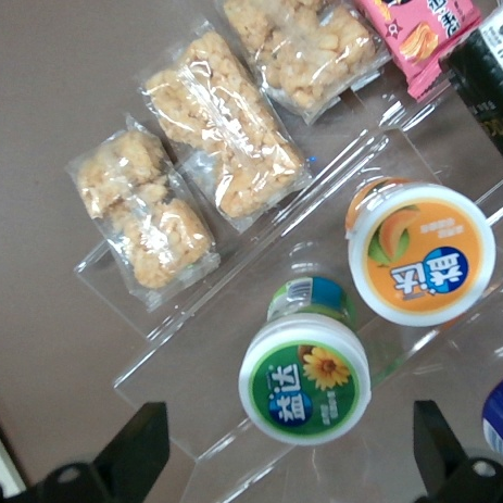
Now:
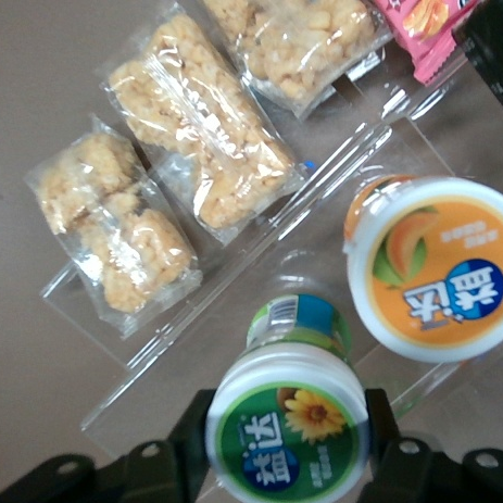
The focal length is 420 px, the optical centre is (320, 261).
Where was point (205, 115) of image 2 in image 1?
[229, 119]
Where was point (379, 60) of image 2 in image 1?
[379, 73]
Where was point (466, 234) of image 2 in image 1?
[439, 227]
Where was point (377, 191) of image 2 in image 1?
[375, 190]
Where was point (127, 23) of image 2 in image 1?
[159, 33]
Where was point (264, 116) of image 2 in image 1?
[279, 121]
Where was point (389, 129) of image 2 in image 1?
[386, 138]
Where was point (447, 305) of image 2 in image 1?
[423, 281]
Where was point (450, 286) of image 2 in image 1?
[426, 266]
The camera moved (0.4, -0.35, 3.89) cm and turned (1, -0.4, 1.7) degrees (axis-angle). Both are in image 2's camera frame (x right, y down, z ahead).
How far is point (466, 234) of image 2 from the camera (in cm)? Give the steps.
Match in image 1: (439, 227)
Lens distortion: small
Without the rotation = (439, 227) rotated by (-1, 0.4, -1.7) degrees = (441, 231)
Shift in x = 441 - 466 = -25 px
Pixels from centre = 441 - 320 = 121 px
Depth = (focal length * move right - pixels from centre * move ahead) / shift = (420 * 0.4 - 121 * 3.89) / (-25) = (168 - 470.69) / (-25) = -302.69 / (-25) = 12.1 cm
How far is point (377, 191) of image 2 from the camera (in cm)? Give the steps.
Match in image 1: (375, 190)
Lens distortion: small
Without the rotation = (375, 190) rotated by (-1, 0.4, -1.7) degrees = (376, 196)
Shift in y = 196 - 191 = 5 px, too small to triangulate
Depth by eye ≈ 16.4 cm
